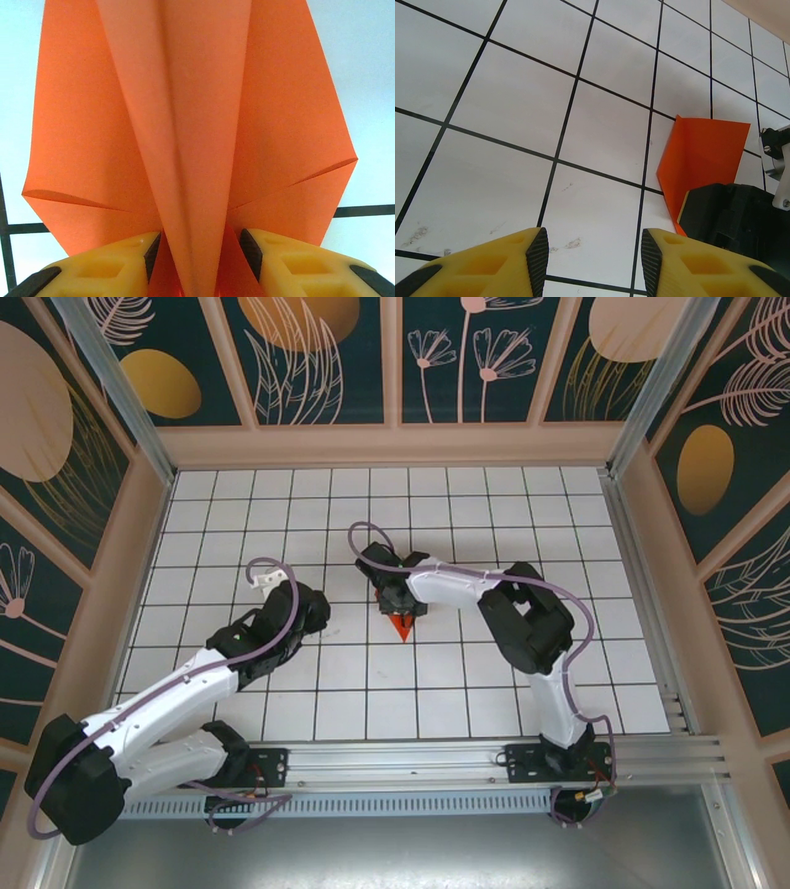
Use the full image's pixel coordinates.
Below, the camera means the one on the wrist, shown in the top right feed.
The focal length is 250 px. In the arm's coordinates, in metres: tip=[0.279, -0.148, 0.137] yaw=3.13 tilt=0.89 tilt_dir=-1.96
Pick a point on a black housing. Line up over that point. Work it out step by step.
Black housing: at (734, 213)
Going straight down, the gripper lands at: (529, 238)
Gap right in the picture: about 0.134 m
Gap up in the picture: about 0.018 m
Picture right, in the arm's axes = (cos(yaw), sin(yaw)) = (cos(3.13), sin(3.13)) = (-1.000, 0.012)
Picture up, in the arm's axes = (-sin(yaw), cos(yaw)) = (-0.012, -1.000)
Move = gap right * picture right + gap up * picture up = 0.134 * (-1.000, 0.012) + 0.018 * (-0.012, -1.000) = (-0.134, -0.016) m
Goal = tip + move = (0.279, -0.148) + (-0.134, -0.016) = (0.145, -0.164) m
Distance to move = sqrt((-0.134)^2 + (-0.016)^2) = 0.135 m
Lined up already (within 0.02 m)? 0.135 >= 0.02, so no
